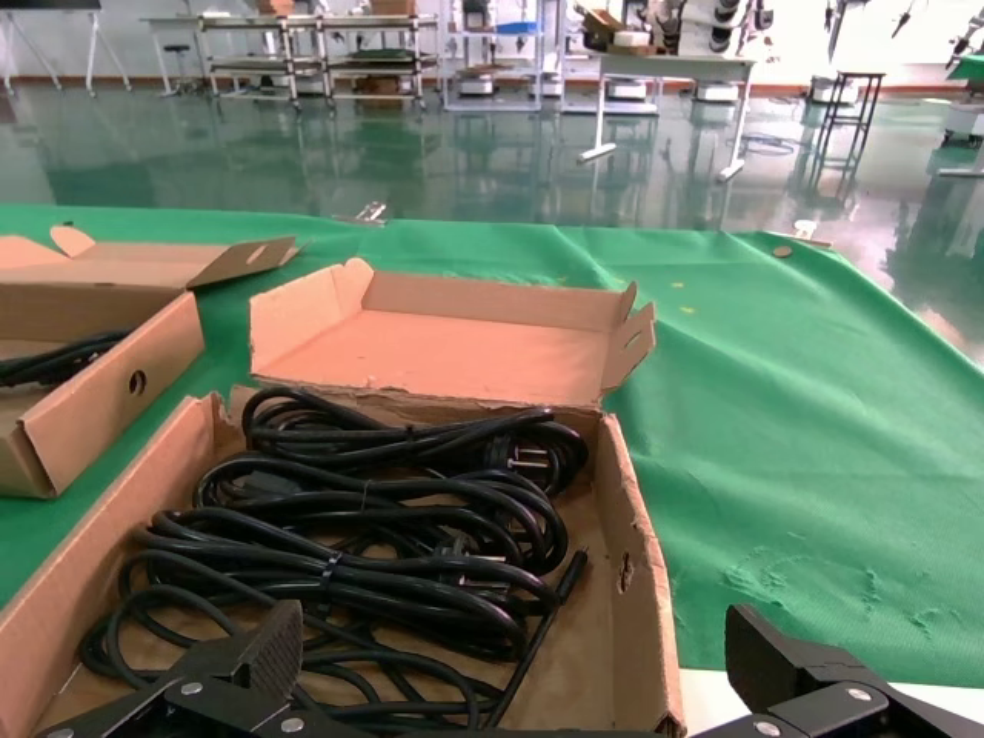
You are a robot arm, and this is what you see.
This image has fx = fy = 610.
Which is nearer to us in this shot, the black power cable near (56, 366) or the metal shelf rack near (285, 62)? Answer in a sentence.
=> Of the black power cable near (56, 366) and the metal shelf rack near (285, 62), the shallower in depth is the black power cable.
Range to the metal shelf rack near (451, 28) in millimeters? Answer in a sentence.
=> Along the camera's viewing axis, the metal shelf rack near (451, 28) is 4693 mm out.
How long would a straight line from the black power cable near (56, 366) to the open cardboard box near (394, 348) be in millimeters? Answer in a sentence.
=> The real-world distance between the black power cable near (56, 366) and the open cardboard box near (394, 348) is approximately 235 mm.
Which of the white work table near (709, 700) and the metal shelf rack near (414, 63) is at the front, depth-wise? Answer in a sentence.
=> Looking at the white work table near (709, 700) and the metal shelf rack near (414, 63), the camera sits closer to the white work table.
